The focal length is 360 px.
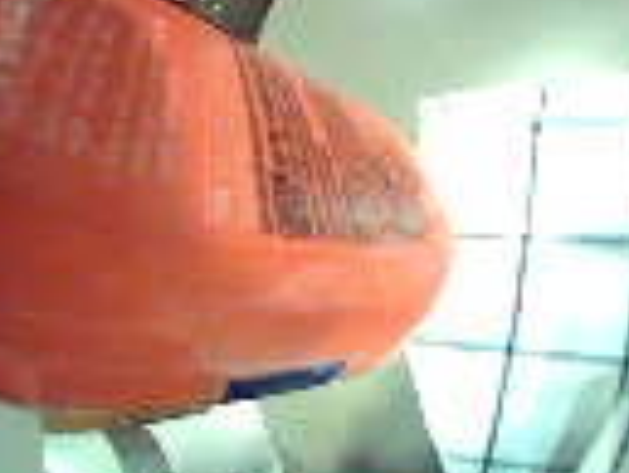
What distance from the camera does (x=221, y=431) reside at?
362 millimetres

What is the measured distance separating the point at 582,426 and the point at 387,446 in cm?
11.4

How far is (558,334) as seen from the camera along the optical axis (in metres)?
0.147

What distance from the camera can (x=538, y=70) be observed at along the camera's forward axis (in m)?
0.155

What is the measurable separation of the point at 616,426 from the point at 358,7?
30.2 cm

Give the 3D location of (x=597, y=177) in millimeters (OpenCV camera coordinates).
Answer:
(128, -21, 133)

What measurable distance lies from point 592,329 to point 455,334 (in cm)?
6.8

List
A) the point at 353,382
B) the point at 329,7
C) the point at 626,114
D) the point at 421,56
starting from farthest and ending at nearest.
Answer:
the point at 329,7 > the point at 353,382 > the point at 421,56 > the point at 626,114

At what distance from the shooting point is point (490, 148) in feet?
0.562

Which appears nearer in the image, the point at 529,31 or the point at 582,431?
the point at 582,431

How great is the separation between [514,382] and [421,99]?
16.7cm

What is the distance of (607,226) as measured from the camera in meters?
0.131

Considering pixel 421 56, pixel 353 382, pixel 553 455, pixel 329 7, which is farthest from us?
pixel 329 7

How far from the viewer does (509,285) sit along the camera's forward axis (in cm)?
16.4

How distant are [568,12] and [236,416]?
0.449 m

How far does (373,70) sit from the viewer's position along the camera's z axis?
235 mm

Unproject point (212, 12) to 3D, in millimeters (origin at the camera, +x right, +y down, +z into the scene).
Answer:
(-666, -1224, 1892)

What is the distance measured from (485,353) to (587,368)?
0.050 meters

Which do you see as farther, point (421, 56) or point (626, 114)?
point (421, 56)

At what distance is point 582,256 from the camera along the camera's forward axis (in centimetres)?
14.0

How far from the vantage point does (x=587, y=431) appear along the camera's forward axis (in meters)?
0.135

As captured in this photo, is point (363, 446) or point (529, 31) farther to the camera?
point (363, 446)

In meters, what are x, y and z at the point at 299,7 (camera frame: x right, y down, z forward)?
(-0.024, -0.207, 0.302)
